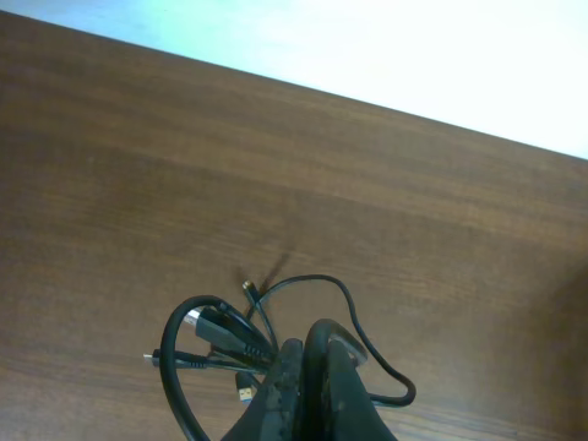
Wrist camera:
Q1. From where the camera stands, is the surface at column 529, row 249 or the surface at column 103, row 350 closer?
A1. Going with the surface at column 103, row 350.

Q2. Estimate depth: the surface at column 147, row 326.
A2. About 46 centimetres from the camera.

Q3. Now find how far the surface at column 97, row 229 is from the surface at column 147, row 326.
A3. They're about 13 centimetres apart.

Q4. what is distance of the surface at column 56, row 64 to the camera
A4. 53 centimetres, roughly.

